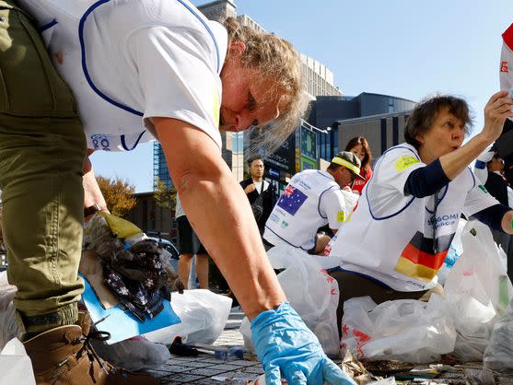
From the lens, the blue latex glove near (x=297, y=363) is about 4.0 feet away.
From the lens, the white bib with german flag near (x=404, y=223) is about 7.4 feet away.
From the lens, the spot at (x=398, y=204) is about 7.5 feet away.
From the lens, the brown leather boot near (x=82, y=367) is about 4.8 feet away.
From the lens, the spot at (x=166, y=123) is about 4.3 feet away.
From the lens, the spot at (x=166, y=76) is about 4.3 feet away.
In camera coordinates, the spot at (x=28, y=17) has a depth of 4.8 feet.
